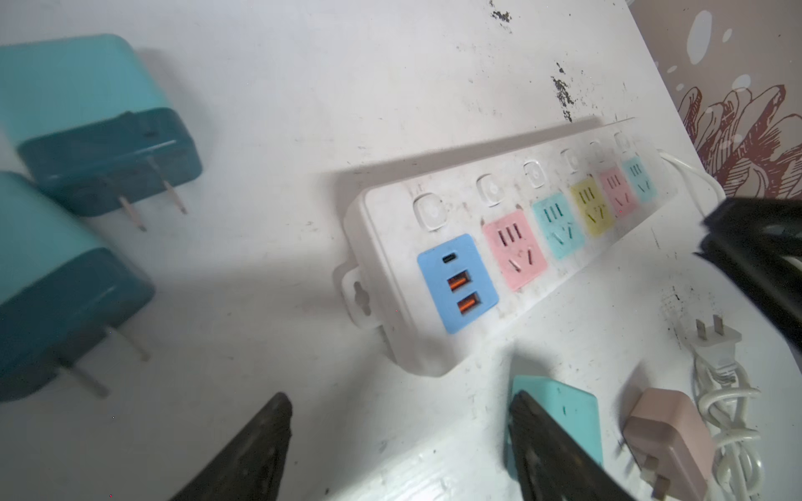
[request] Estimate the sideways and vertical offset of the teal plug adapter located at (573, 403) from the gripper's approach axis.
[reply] Right by 87 mm / down by 41 mm
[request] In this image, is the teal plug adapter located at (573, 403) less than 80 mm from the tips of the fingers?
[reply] No
